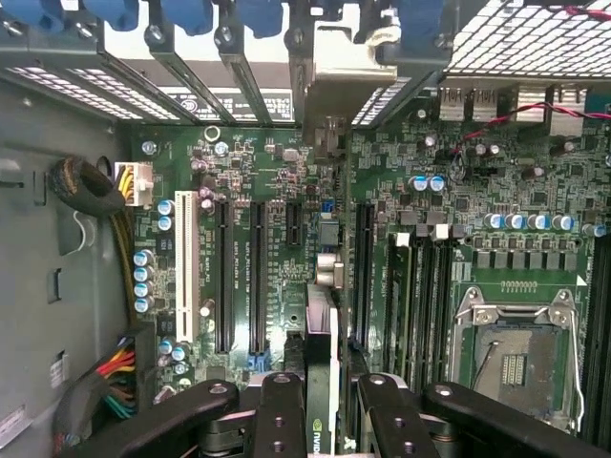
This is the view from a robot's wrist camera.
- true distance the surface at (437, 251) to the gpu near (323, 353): 12.1 cm
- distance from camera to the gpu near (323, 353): 12.7 cm
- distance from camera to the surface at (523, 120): 18.9 cm
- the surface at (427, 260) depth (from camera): 21.9 cm
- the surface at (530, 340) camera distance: 22.6 cm
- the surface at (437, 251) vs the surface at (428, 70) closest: the surface at (428, 70)
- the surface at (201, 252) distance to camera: 22.1 cm
